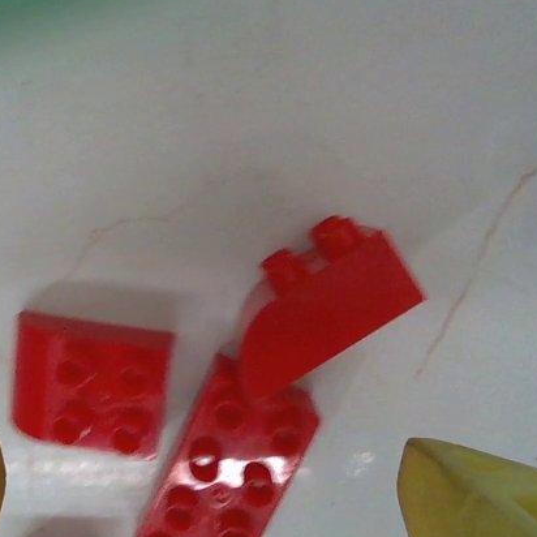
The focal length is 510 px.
Input: Would nudging the square red brick seen at (95, 385) rightward in the camera's view give it more room from the sloped red brick seen at (330, 305)?
Output: no
Input: To grab the square red brick seen at (95, 385) from the side while staying clear of the long red brick seen at (227, 486), approach from its left or right side, camera's view?
Output: left
Input: If a gripper meant to grasp the rightmost of the sloped red brick seen at (330, 305) or the long red brick seen at (227, 486) in the image slipped onto the other one, which did it end up grasping?
Output: the long red brick
